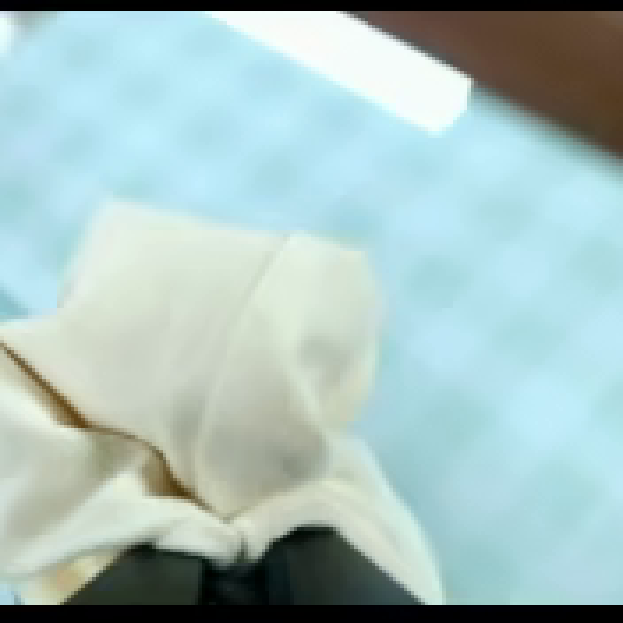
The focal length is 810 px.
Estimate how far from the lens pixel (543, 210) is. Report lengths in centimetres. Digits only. 59.4
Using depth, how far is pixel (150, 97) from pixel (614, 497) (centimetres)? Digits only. 45.7
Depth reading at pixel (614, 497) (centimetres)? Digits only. 50.1
